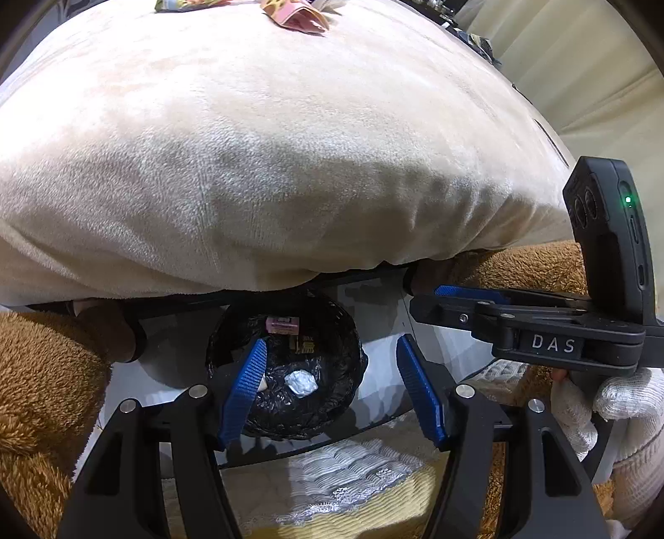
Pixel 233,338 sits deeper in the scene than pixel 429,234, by 21.5 centimetres.
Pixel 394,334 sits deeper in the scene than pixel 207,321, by 14.4 centimetres.
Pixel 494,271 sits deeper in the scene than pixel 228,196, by 22.8 centimetres.
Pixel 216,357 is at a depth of 33.3 centimetres.
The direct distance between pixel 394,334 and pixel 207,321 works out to 42.6 centimetres.
